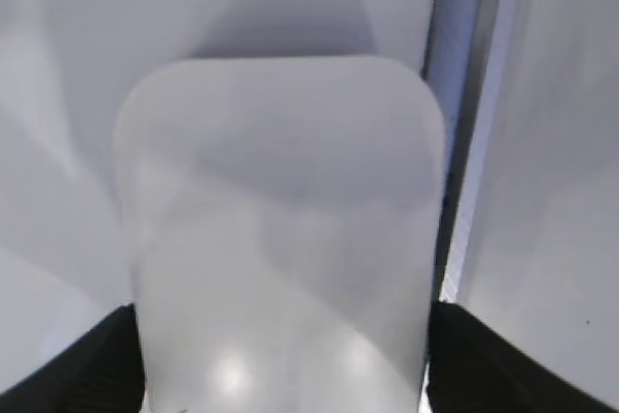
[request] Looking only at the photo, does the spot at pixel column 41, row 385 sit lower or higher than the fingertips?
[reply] Lower.
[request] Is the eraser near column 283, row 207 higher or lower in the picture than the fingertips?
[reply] Higher.
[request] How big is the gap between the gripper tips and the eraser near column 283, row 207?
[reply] 4cm.
